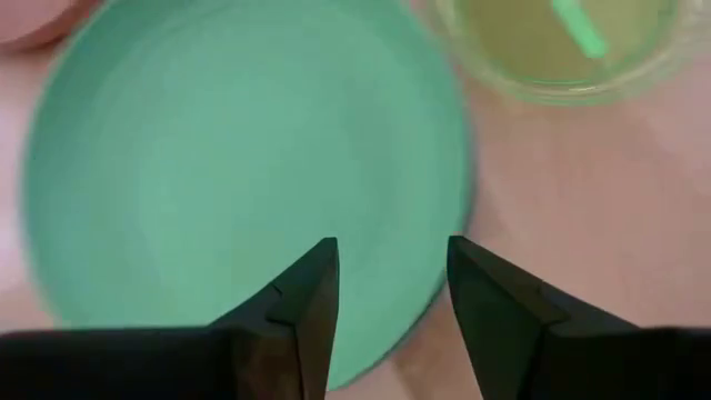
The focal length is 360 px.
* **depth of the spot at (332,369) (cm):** 17.0
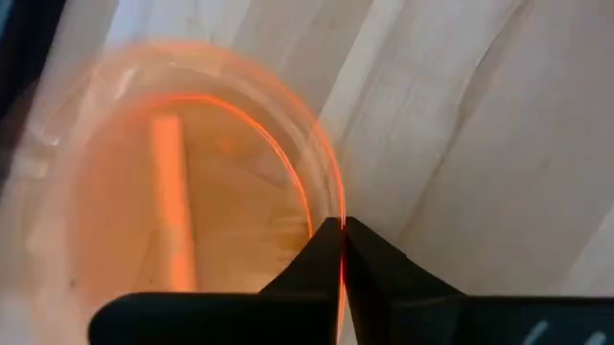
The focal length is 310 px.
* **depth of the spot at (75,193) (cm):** 14.5
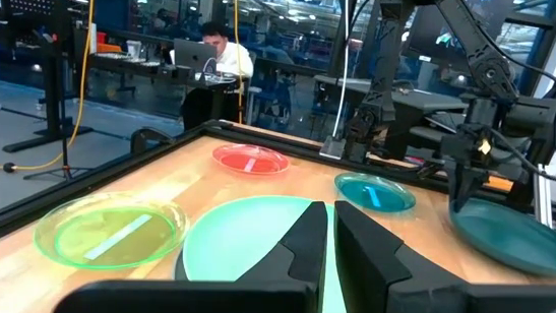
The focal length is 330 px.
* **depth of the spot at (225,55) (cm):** 234.3
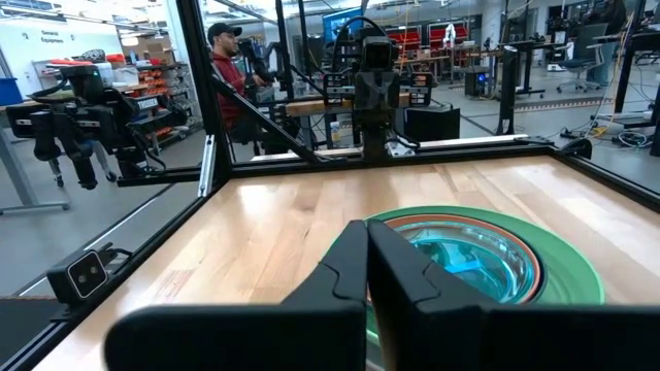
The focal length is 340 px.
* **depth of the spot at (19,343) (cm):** 34.1
